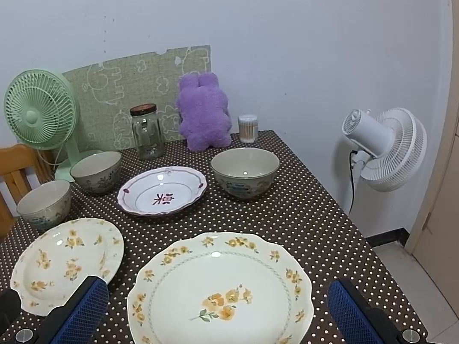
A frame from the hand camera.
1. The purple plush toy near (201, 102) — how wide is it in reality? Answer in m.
0.127
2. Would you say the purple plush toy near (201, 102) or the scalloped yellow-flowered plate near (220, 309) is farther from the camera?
purple plush toy
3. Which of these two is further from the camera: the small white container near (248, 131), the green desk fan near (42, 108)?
small white container
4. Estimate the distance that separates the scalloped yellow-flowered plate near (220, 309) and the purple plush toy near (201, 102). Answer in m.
0.529
